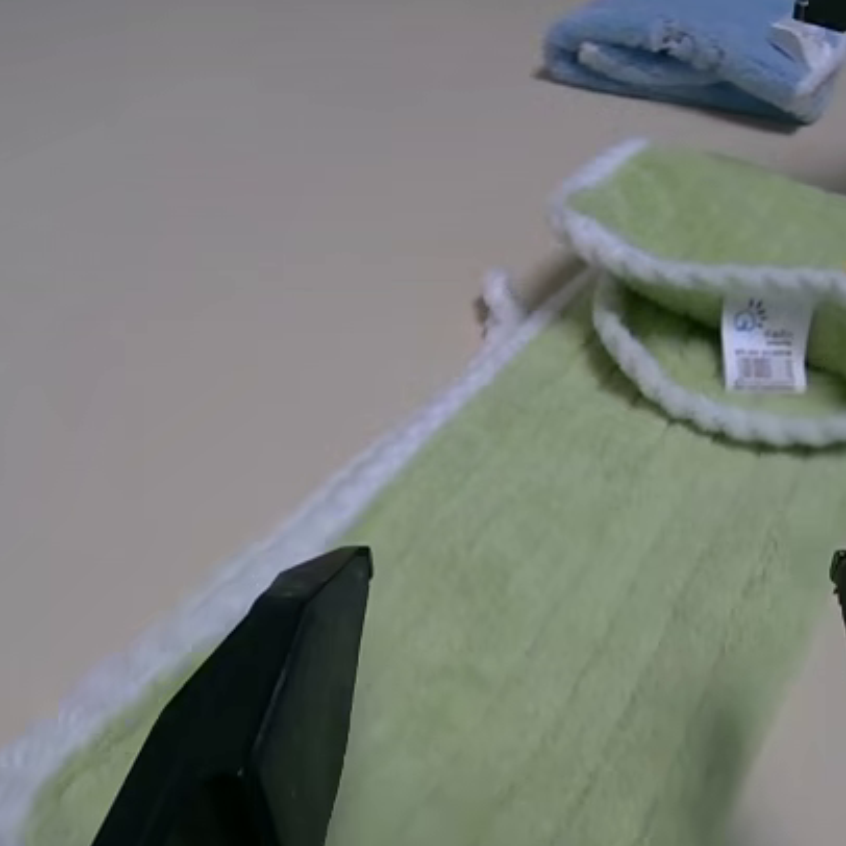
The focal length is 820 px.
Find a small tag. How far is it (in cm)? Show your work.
Pixel: (761, 338)
Endpoints: (759, 389), (767, 302)
Apparent span = √((767 − 759)² + (389 − 302)²) = 87 px
Physical span ≈ 2.5 cm
Distance = focal length × physical span ÷ apparent span = 820 × 2.5 ÷ 87 = 23.6 cm
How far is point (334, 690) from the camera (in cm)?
10.4
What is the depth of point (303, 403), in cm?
22.8
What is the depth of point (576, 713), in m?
0.17
